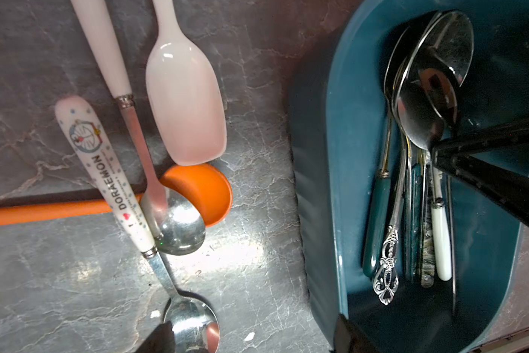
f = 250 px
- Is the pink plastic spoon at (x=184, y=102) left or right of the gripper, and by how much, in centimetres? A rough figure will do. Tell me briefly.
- 4 cm left, more or less.
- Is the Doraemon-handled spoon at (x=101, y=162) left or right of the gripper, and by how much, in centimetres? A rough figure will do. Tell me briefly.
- 7 cm left, more or less.
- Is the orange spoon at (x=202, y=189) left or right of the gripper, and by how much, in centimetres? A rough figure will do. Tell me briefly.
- 3 cm left, more or less.
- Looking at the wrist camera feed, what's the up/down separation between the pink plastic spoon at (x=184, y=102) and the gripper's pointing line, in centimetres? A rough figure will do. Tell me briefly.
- Looks like 7 cm up.
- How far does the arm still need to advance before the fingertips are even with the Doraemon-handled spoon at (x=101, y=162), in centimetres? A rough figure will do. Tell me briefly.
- Roughly 5 cm ahead of the tips.
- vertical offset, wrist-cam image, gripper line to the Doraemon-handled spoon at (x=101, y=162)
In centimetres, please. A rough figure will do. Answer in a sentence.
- That's 4 cm up, gripper frame.
